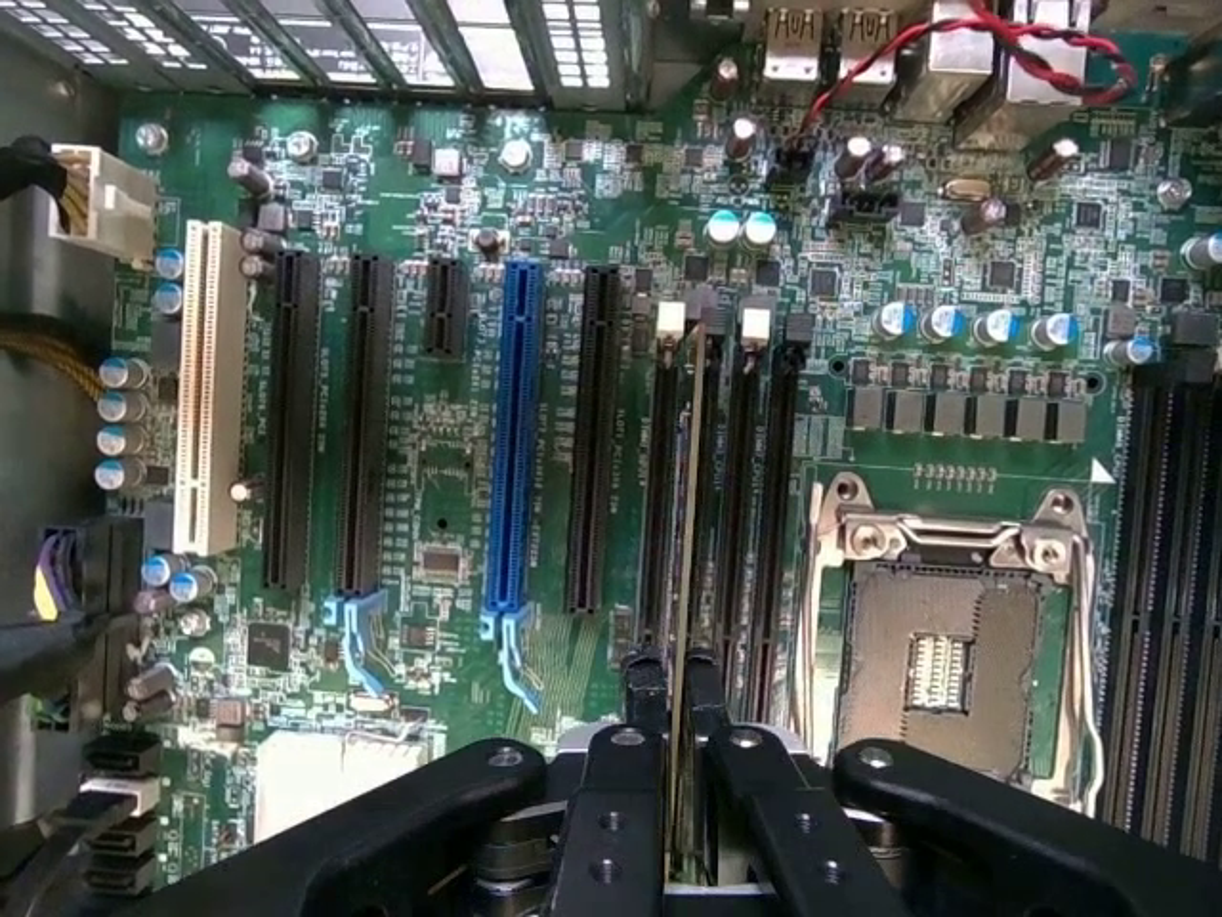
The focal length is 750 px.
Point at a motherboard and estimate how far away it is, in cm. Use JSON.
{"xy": [440, 476], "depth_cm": 20.5}
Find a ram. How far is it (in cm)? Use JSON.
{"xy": [688, 476], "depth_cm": 19.4}
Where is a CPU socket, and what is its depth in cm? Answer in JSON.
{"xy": [946, 648], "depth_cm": 19.9}
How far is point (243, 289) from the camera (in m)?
0.20
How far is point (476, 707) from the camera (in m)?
0.21
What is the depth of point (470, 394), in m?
0.20
